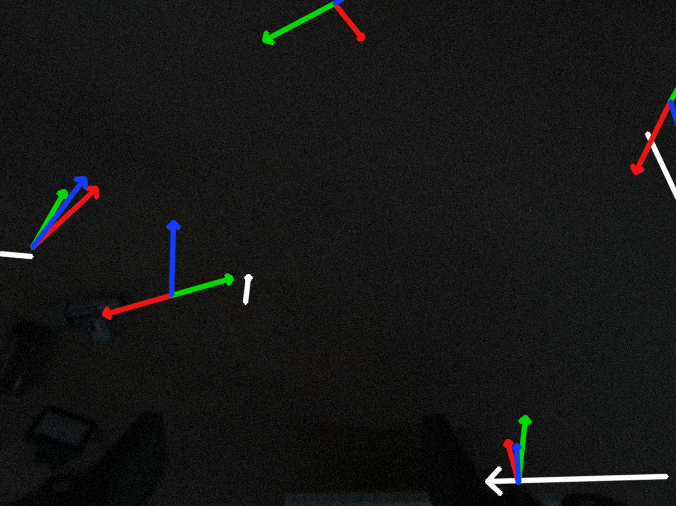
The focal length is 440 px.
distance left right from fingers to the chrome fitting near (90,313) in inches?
7.1 in to the left.
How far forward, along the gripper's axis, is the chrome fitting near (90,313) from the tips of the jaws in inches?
7.6 in.
